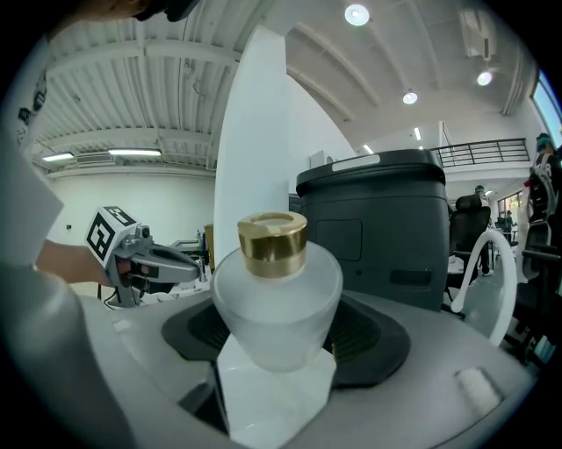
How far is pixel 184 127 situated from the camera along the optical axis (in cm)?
154.7

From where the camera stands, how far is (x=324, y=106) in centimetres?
341.2

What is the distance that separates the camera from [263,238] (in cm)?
4.9

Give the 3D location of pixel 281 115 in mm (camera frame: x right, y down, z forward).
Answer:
(0, -455, 466)

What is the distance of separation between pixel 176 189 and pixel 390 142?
6.83 m

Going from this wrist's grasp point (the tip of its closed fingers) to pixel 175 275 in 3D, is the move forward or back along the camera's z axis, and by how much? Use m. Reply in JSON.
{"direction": "forward", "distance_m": 0.050}

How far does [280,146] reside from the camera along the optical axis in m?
0.46

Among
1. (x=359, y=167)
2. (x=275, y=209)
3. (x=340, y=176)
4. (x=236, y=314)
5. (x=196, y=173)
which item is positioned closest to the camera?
(x=236, y=314)

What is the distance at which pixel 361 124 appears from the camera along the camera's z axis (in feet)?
12.51

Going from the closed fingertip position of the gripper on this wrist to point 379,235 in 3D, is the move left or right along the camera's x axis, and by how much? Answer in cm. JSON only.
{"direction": "right", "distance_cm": 24.2}

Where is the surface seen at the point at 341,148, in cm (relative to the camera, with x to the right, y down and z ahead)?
(101.0, -126.6, 195.8)

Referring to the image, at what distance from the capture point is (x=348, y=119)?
389.2 cm

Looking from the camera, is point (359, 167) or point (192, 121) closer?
point (359, 167)

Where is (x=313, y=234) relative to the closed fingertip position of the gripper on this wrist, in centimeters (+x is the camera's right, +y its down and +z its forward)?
(10.5, -1.8, 29.7)

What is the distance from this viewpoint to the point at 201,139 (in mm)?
1790

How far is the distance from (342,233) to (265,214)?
322 millimetres

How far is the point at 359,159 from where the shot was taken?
0.26 m

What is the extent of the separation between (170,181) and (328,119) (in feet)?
12.01

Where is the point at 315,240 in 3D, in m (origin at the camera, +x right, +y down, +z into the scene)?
(0.105, 0.054, 0.397)

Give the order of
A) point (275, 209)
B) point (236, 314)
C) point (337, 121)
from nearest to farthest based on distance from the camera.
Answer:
point (236, 314), point (275, 209), point (337, 121)

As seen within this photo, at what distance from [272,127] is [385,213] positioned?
47.9 centimetres

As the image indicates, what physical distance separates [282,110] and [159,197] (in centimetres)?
352.7

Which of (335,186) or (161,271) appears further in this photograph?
(335,186)

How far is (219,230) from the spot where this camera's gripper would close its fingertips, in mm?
288

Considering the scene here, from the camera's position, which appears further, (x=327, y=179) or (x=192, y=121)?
(x=192, y=121)

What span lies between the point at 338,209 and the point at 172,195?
367.0cm

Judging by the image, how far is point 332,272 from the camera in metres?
0.07
